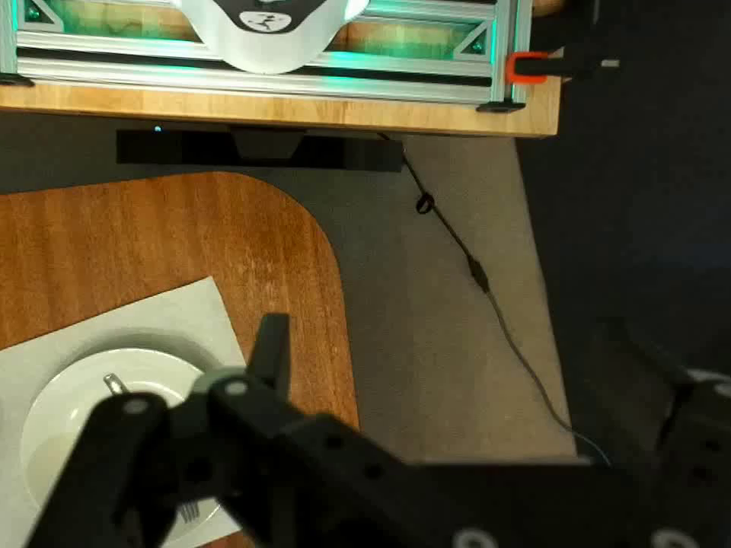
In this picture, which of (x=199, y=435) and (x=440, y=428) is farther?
(x=440, y=428)

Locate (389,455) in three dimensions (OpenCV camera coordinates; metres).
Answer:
(0.004, 0.029, 0.089)

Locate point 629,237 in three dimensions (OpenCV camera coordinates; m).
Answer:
(0.693, -0.096, 1.521)

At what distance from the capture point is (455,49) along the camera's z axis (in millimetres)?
565

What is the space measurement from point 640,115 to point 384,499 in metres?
1.64

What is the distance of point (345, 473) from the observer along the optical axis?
0.08 m

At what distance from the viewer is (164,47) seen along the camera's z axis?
1.681 feet

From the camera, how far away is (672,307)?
5.131ft

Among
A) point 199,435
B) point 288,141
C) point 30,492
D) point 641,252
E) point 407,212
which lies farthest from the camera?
point 641,252

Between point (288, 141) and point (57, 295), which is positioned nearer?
point (57, 295)

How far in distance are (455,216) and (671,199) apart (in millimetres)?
587

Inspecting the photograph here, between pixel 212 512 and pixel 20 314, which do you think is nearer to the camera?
pixel 20 314

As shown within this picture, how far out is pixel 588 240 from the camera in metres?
1.50

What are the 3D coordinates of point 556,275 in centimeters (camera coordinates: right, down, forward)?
(49.8, 0.5, 150.0)

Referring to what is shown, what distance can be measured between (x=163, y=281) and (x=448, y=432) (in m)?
1.09

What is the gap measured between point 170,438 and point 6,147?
4.508ft

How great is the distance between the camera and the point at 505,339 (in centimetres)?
149.8

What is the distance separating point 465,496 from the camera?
8.7 cm

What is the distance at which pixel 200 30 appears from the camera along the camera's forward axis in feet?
1.57

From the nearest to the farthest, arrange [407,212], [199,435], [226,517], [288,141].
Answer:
[199,435]
[226,517]
[288,141]
[407,212]

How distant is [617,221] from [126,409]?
5.189ft

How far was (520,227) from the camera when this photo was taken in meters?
1.47

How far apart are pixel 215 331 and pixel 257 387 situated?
1.658 ft
